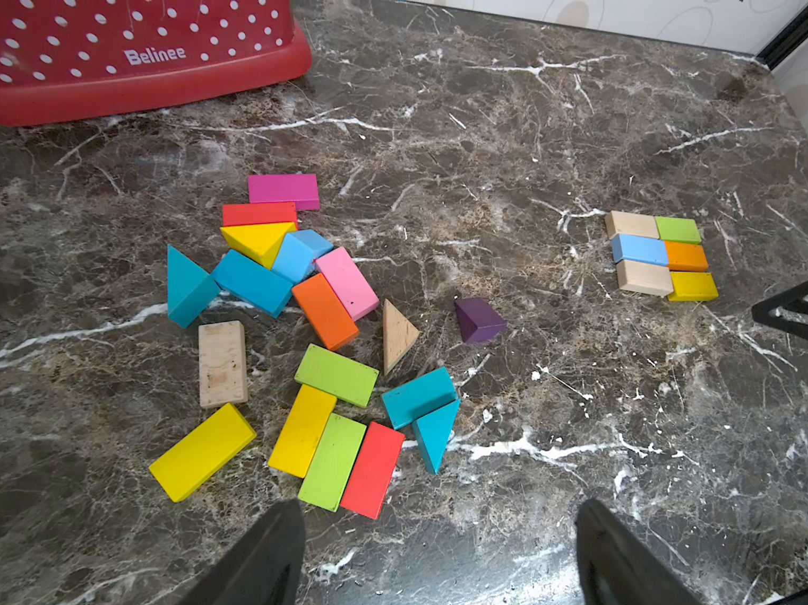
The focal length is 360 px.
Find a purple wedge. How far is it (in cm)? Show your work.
Pixel: (478, 321)
Edge pixels: (458, 324), (498, 313)
Apparent span = sqrt((498 - 458)**2 + (324 - 313)**2) = 41 px
Actual span ~ 3.7 cm
Distance from the camera = focal length * actual span / apparent span = 360 * 3.7 / 41 = 32.5 cm
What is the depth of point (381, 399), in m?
0.302
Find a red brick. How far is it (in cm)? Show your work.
Pixel: (374, 471)
Edge pixels: (354, 464), (392, 477)
Apparent span = sqrt((392 - 354)**2 + (477 - 464)**2) = 40 px
Actual span ~ 3.0 cm
Distance from the camera = focal length * actual span / apparent span = 360 * 3.0 / 40 = 27.0 cm
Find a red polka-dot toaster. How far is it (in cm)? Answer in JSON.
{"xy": [112, 60], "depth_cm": 29.2}
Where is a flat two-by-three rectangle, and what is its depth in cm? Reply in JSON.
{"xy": [659, 255], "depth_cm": 41.1}
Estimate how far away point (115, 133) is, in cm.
32.8
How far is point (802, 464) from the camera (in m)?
0.380
